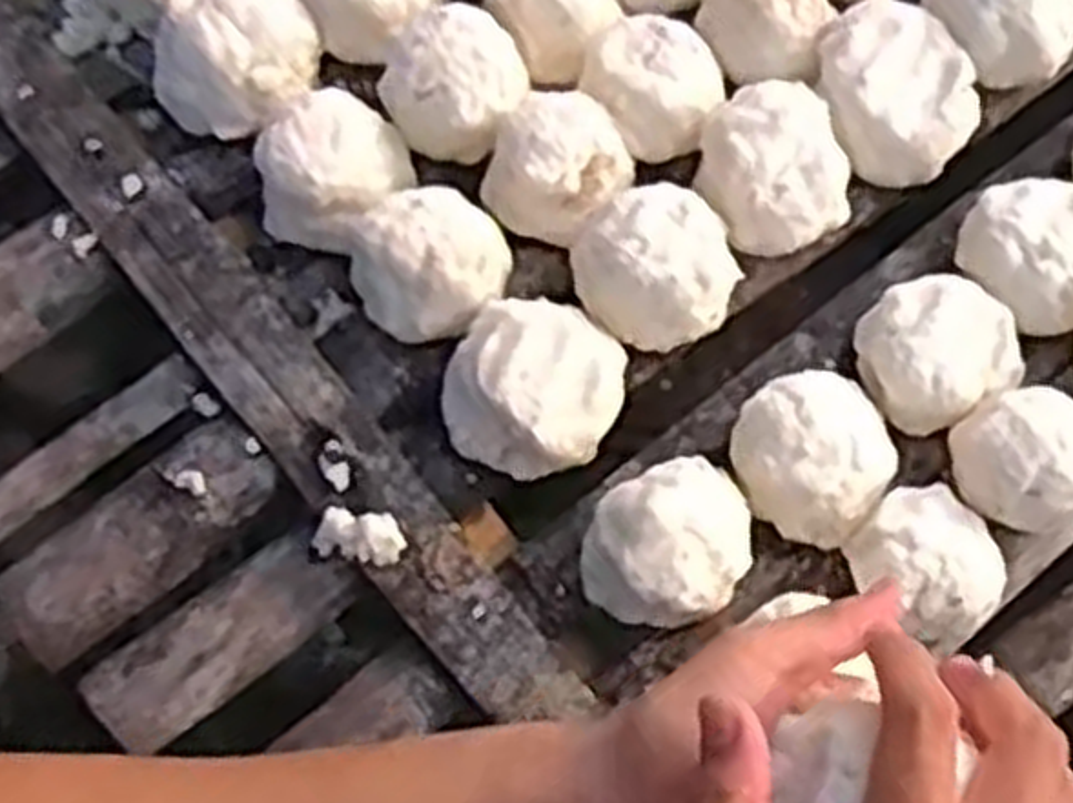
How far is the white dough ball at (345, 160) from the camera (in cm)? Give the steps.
Edges: (380, 115), (267, 230)
Actual size ≈ 7.9 cm
Apparent size = sqrt((380 - 267)^2 + (230 - 115)^2) = 161 px
Focal length ≈ 1430 px
Depth = focal length * actual size / apparent size = 1430 * 7.9 / 161 = 70.2 cm
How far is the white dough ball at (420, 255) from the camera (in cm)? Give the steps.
Edges: (350, 264), (512, 264)
Actual size ≈ 7.7 cm
Apparent size = 512 - 350 = 162 px
Depth = focal length * actual size / apparent size = 1430 * 7.7 / 162 = 68.0 cm
